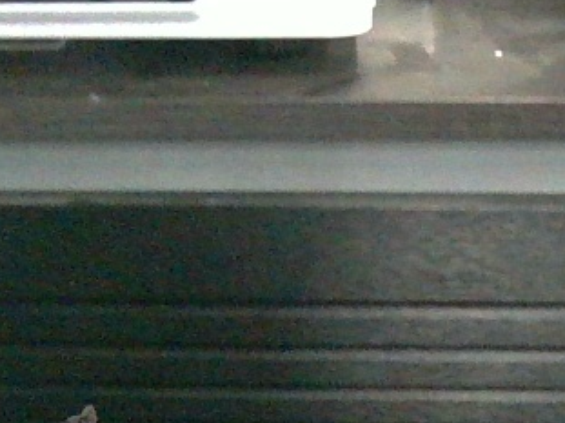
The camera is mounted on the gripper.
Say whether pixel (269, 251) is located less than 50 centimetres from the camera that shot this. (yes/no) Yes.
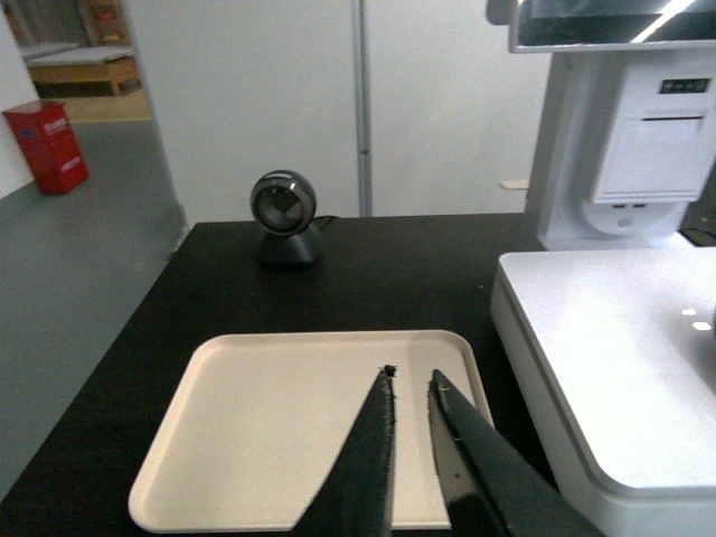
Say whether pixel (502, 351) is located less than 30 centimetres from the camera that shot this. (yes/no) No.
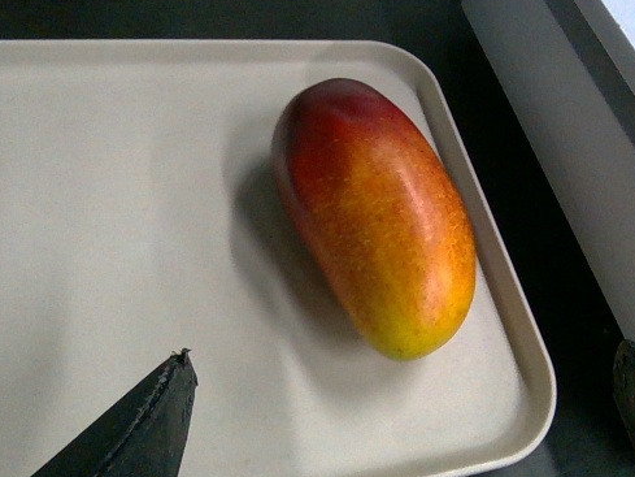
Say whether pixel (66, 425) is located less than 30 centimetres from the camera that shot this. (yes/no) Yes.
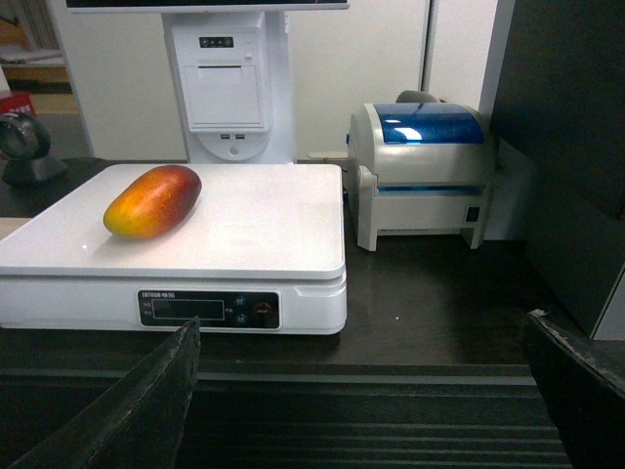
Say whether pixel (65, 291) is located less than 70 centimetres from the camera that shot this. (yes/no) Yes.
